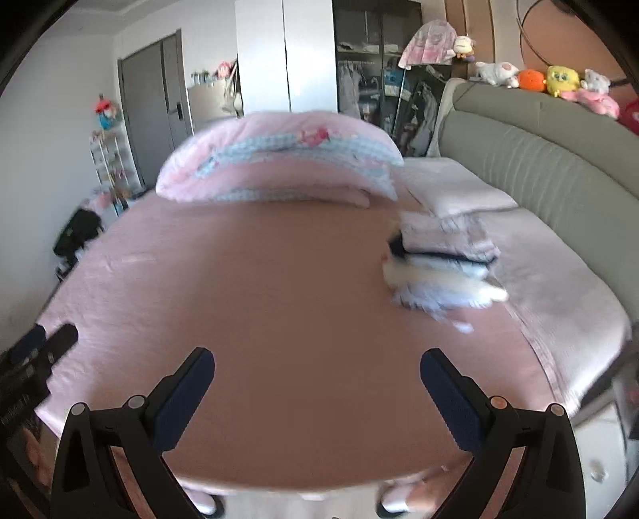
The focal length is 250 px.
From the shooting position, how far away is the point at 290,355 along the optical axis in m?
0.413

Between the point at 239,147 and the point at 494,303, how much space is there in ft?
3.016

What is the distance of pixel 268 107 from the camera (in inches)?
65.22

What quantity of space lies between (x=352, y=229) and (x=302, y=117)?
0.443 meters

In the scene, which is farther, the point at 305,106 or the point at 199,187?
the point at 305,106

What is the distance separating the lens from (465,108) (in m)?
0.979

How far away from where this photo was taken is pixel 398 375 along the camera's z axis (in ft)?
1.213

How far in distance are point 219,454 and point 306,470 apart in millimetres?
131

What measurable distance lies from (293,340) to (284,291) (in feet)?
0.431

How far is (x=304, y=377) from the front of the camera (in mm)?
380

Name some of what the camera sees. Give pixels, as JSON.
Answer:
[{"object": "headboard", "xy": [538, 168]}]

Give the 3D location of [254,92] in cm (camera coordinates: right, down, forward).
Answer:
(-52.1, -146.6, 155.6)

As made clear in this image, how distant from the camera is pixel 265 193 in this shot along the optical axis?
87.9cm

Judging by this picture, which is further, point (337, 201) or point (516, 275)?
point (337, 201)

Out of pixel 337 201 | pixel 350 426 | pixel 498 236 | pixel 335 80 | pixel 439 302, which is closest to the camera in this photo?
pixel 350 426

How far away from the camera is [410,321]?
45.4cm

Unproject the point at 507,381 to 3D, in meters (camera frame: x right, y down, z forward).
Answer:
(0.345, 0.198, 0.318)

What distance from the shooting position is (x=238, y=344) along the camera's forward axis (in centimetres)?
43.3
